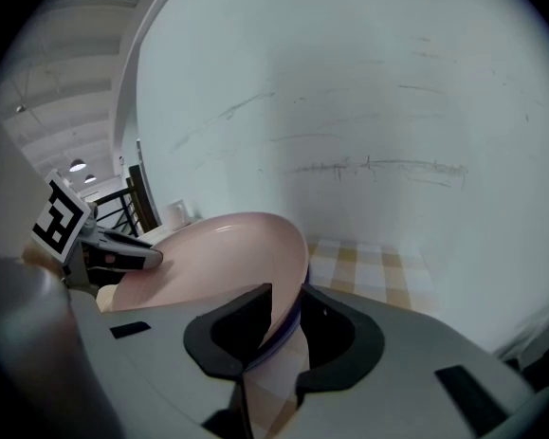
Compare the depth of the spot at pixel (233,88) and the spot at pixel (160,290); which is closer to the camera?
=> The spot at pixel (160,290).
Let me know the depth of the pink plate at (212,258).
=> Roughly 208 mm.
Determine whether the spot at pixel (338,90) or the spot at pixel (174,119) is closer to the camera.
=> The spot at pixel (338,90).
How far is it from the spot at pixel (183,289) over to the pink plate at (212,258)?
=> Roughly 61 mm.
Can you tell how far the spot at pixel (183,289) is from the camera?
=> Roughly 169 mm.
what is distance of the spot at pixel (233,94) to the camera
=> Roughly 248 mm.
Could you estimate how far the spot at pixel (261,142) is from the camera?
=> Roughly 263 mm.
How distant is the spot at pixel (160,290) from the spot at pixel (233,88)?
=> Roughly 400 mm.
